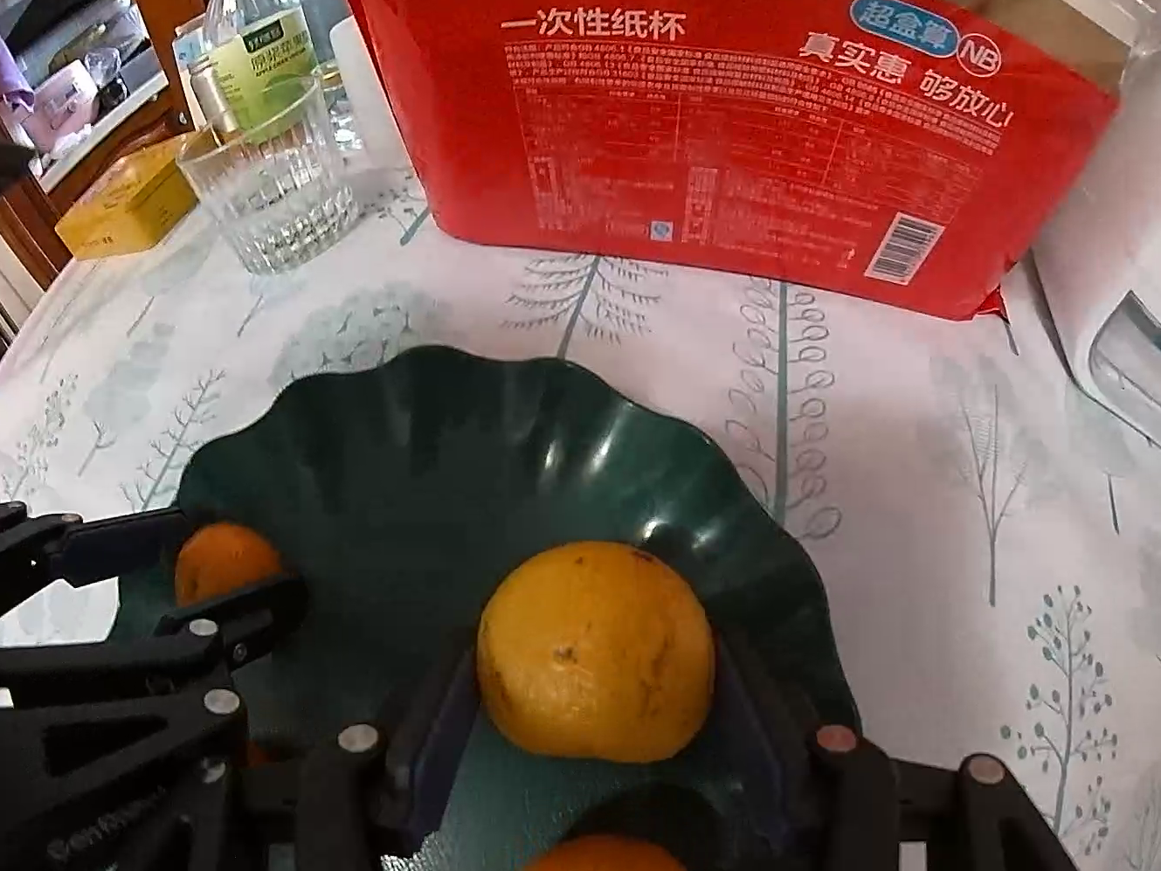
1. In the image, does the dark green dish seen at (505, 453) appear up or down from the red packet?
down
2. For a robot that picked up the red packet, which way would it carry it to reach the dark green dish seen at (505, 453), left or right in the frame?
left
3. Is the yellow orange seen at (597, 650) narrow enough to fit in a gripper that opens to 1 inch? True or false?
false
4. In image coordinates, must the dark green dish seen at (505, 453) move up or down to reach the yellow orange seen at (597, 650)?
down
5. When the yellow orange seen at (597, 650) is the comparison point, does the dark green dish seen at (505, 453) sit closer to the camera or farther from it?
farther
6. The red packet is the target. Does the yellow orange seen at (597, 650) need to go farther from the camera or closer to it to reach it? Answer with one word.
farther
